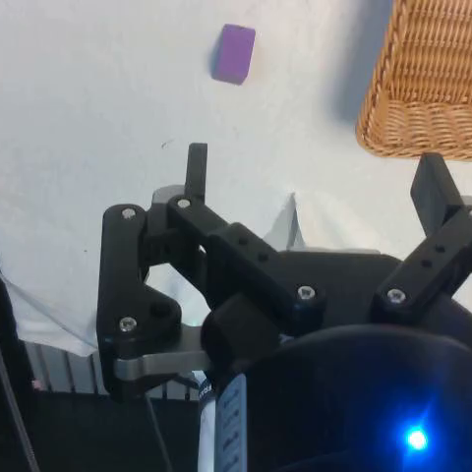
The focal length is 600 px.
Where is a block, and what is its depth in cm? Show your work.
Pixel: (233, 52)
Edges: (228, 81), (240, 26)
Span in pixels = √((240 − 228)² + (81 − 26)²) = 56 px
True span ≈ 4.9 cm
Distance = focal length × true span / span in pixels = 600 × 4.9 / 56 = 52.5 cm
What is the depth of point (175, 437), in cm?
102.9
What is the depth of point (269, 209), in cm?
70.7
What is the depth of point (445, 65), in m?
0.55
